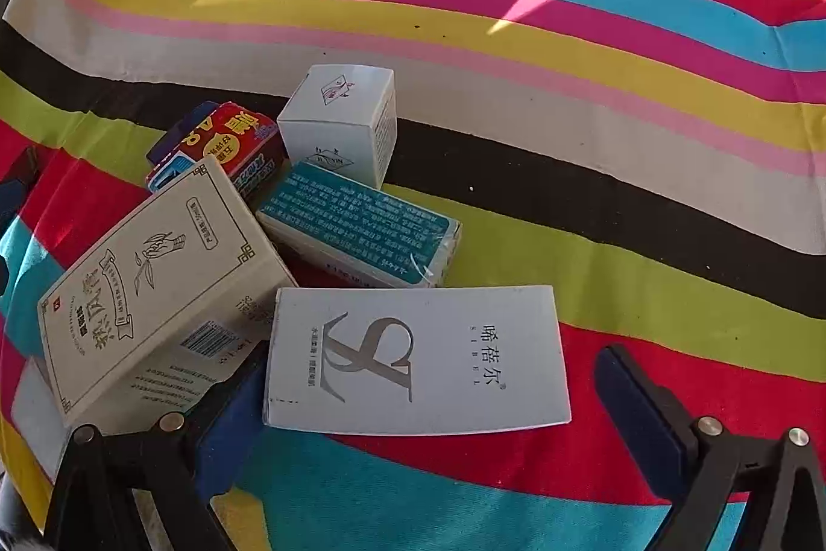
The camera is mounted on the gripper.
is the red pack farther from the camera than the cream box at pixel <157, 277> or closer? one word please farther
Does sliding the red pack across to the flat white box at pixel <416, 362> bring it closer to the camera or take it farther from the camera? closer
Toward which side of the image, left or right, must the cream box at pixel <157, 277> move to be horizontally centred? right
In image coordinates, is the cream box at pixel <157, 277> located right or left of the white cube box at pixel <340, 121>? left
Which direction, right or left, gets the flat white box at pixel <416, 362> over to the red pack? left
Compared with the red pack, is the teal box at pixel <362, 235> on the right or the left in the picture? right
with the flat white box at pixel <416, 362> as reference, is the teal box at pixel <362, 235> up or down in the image up
